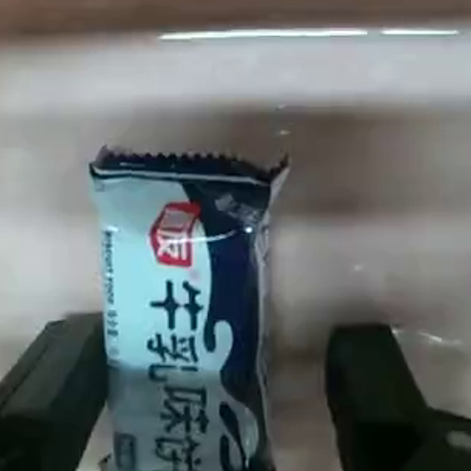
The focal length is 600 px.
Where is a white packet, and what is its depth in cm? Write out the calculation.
Position in the image: (188, 304)
Opposite edges: (104, 330), (263, 336)
Span in the image = sqrt((263 - 104)^2 + (336 - 330)^2) = 159 px
Real span: about 3.9 cm
Depth = focal length * real span / span in the image = 600 * 3.9 / 159 = 14.7 cm
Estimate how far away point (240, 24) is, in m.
0.151
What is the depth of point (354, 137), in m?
0.153
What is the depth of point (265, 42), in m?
0.152
